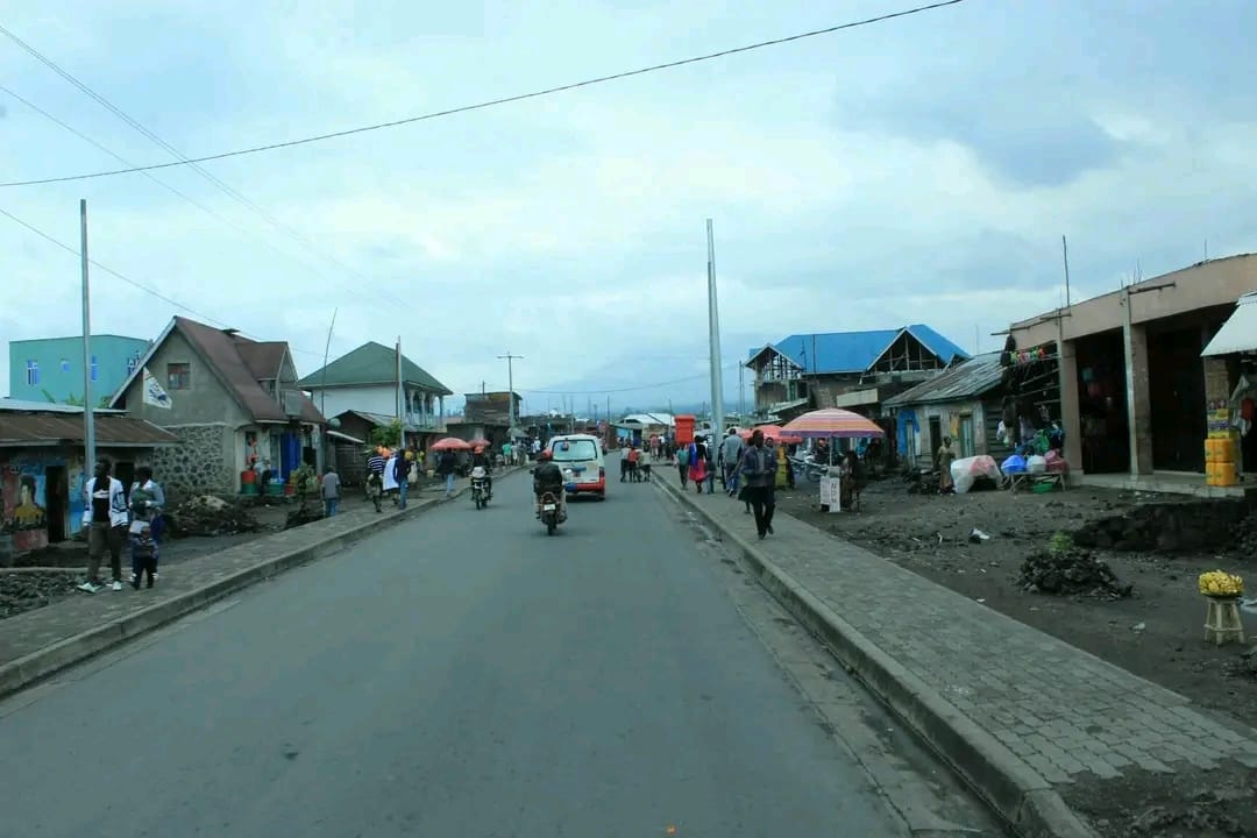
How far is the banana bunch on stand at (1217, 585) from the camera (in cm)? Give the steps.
Edges: (1197, 584), (1244, 584)
Real size ≈ 35.4 cm
Size in pixels = 1244 − 1197 = 47 px
Focal length ≈ 940 px
Distance from the camera = focal length × real size / size in pixels = 940 × 35.4 / 47 = 708.0 cm
